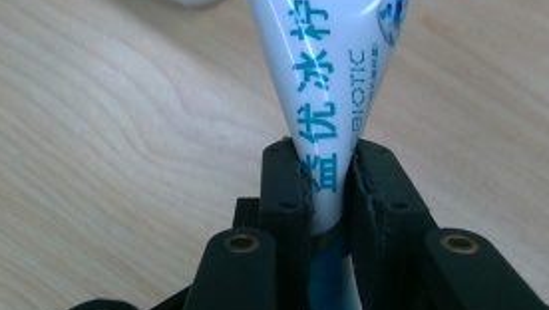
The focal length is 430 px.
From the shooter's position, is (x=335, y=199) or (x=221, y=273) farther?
(x=335, y=199)

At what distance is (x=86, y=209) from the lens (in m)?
0.200

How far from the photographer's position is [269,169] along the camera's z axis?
3.51 inches

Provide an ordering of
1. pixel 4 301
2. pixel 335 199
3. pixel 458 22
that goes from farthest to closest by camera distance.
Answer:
pixel 458 22 > pixel 4 301 > pixel 335 199

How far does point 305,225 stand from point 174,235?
0.428ft

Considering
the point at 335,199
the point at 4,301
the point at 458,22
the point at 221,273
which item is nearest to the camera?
the point at 221,273

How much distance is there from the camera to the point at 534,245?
7.45 inches

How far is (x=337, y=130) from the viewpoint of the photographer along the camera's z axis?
0.085 metres

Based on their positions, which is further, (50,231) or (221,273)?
(50,231)

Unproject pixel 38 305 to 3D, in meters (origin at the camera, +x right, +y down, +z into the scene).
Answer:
(-0.102, 0.065, 0.190)

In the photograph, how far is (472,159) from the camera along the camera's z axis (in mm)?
199

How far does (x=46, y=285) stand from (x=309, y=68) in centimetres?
17.1

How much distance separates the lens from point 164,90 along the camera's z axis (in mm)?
213

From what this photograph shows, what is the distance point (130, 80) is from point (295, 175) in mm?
154

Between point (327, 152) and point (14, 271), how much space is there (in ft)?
0.566

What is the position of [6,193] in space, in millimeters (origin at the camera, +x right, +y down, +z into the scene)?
(-125, 18, 205)

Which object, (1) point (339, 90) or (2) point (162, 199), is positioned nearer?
(1) point (339, 90)

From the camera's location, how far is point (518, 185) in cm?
19.6

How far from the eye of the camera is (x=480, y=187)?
0.196 m

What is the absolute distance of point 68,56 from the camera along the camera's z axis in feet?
0.724

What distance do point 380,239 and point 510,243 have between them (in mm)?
145

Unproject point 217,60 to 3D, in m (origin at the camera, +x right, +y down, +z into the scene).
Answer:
(-0.028, -0.047, 0.216)
